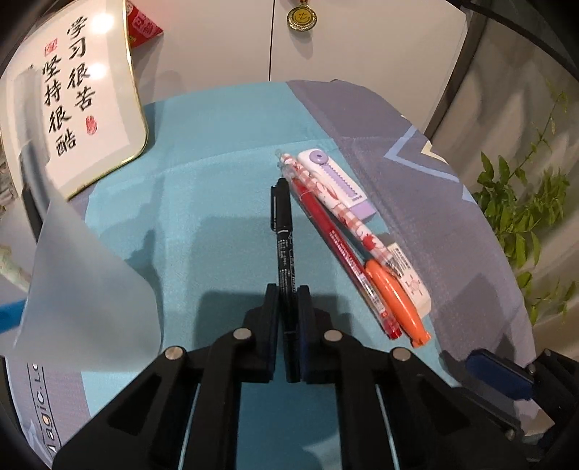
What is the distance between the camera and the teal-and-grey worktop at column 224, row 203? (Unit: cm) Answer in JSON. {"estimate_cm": 15.7}
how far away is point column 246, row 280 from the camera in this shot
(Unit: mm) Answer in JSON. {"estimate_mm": 130}
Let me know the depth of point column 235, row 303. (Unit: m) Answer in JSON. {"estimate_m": 0.122}
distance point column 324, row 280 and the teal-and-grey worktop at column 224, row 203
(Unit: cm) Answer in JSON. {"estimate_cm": 8.9}
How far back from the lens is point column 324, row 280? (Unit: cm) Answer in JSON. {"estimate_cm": 13.4}
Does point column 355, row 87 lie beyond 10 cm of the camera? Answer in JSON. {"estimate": true}
